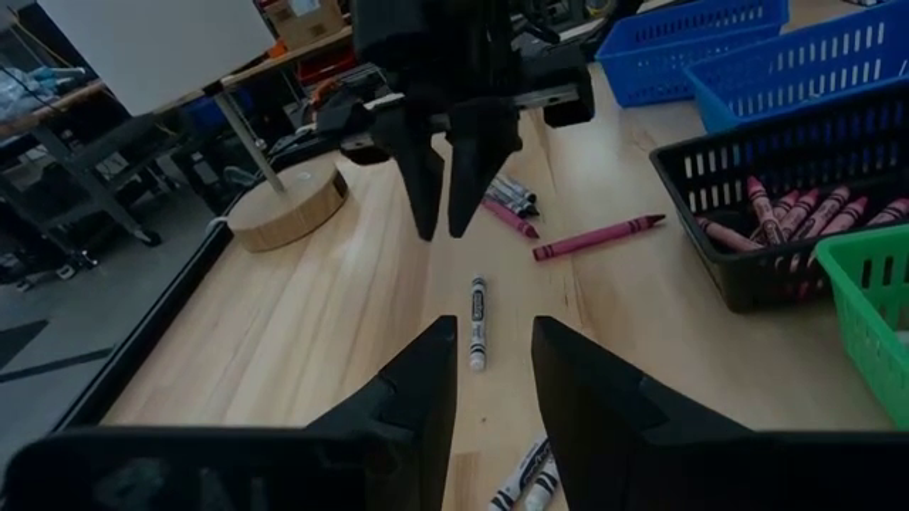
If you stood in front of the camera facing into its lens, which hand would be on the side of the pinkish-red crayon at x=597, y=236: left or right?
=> Left
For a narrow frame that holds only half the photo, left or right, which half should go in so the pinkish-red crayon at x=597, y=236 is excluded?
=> Left
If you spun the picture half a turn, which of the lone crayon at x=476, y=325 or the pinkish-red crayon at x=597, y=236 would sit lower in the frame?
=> The pinkish-red crayon
